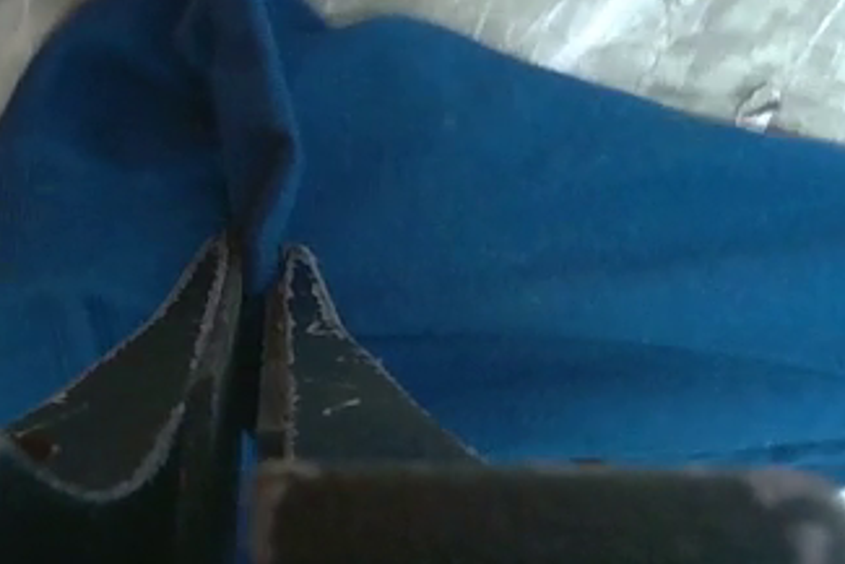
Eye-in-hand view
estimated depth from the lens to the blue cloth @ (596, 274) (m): 0.20
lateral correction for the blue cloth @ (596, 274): right
